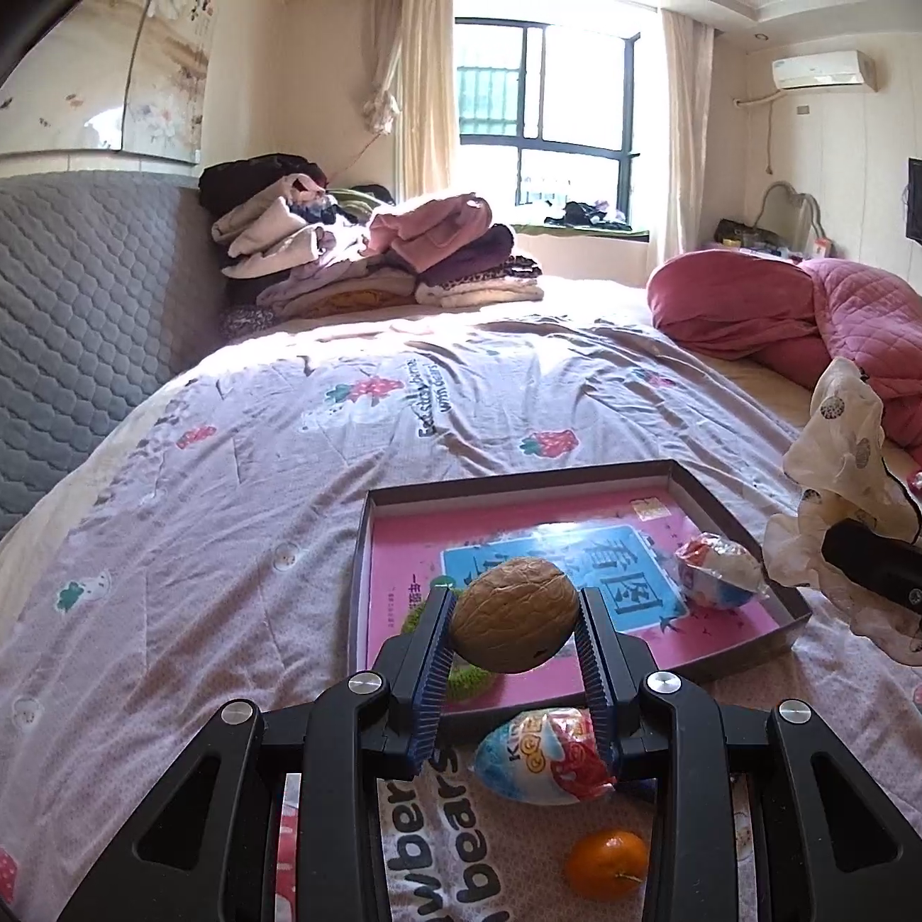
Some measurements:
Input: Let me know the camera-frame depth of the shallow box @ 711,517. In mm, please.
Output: ~372 mm.
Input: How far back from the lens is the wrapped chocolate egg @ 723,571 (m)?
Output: ~0.266 m.
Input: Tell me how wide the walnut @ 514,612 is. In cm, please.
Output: ~3.3 cm.
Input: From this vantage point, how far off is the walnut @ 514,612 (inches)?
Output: ~3.9 in.
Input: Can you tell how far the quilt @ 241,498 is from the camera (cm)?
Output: ~39.1 cm.
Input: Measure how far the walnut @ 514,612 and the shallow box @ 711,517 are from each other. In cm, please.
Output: ~32.4 cm.
